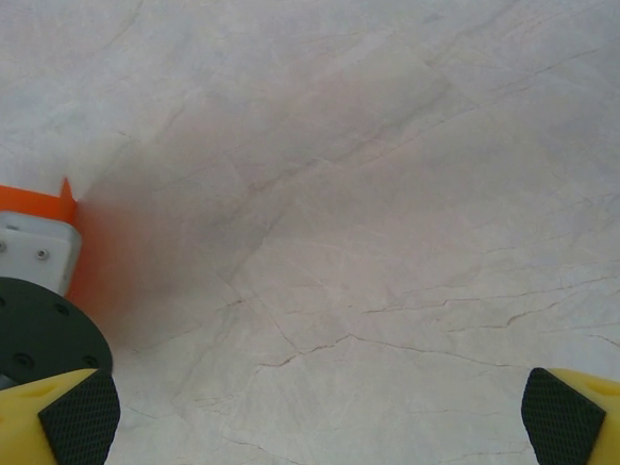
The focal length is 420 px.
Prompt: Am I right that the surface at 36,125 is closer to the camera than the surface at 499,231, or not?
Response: no

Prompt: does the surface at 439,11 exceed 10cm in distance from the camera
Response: yes

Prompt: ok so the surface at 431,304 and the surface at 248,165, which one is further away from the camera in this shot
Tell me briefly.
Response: That would be the surface at 248,165.

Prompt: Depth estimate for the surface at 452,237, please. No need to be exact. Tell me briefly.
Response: 25cm, roughly.

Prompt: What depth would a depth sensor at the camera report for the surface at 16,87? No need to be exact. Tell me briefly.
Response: Close to 46cm.

